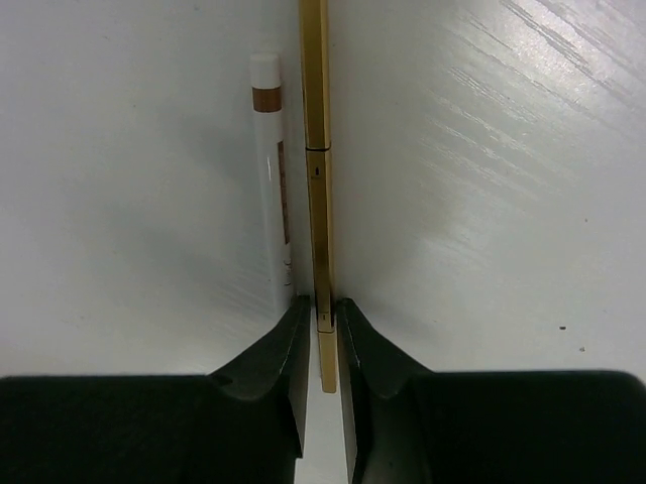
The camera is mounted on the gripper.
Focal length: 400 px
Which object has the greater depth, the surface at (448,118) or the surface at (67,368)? the surface at (67,368)
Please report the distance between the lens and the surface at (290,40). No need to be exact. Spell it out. four inches
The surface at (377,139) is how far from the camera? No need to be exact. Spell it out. four inches
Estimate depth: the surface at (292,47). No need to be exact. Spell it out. four inches
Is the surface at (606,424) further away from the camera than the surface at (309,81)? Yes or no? no
